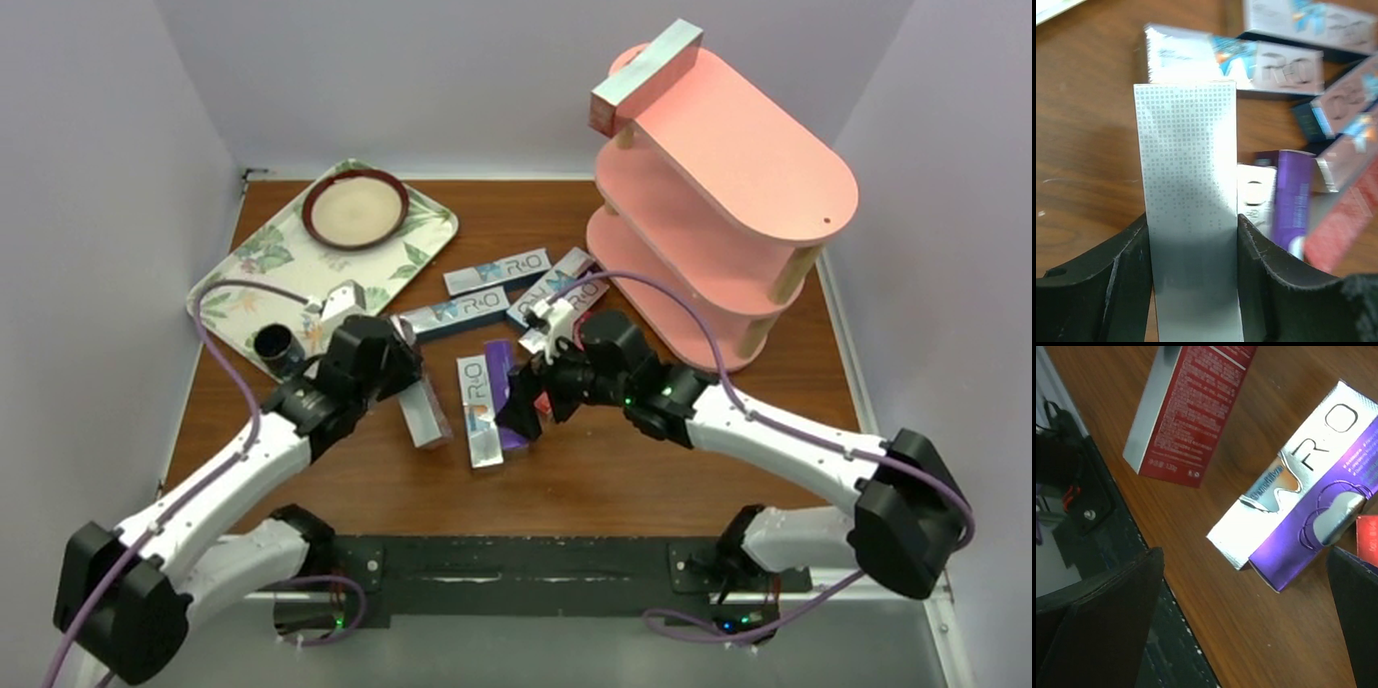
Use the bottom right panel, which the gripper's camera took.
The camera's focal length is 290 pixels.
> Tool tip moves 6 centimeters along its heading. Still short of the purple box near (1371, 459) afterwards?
Yes.
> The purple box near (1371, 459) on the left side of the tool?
No.
